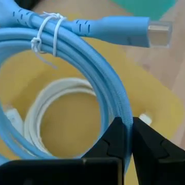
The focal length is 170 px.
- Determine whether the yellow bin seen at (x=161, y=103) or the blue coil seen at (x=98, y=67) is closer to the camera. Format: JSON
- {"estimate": "blue coil"}
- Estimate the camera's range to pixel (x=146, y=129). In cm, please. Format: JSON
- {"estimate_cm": 8.4}
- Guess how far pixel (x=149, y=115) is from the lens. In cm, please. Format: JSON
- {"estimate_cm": 23.4}
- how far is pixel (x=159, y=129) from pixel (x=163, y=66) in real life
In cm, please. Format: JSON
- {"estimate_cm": 10.2}
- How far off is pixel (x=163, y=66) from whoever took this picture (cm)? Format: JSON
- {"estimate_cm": 26.0}
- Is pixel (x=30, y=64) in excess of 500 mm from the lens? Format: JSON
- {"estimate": false}
